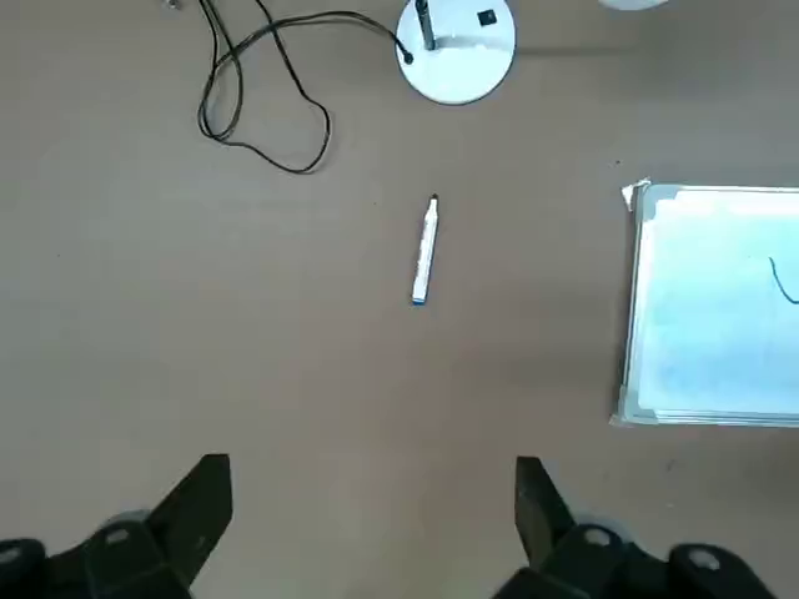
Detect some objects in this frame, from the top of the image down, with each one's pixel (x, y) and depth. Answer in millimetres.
white round stand base: [475, 51], 560 mm
black cable: [225, 53], 582 mm
white marker pen: [420, 290], 601 mm

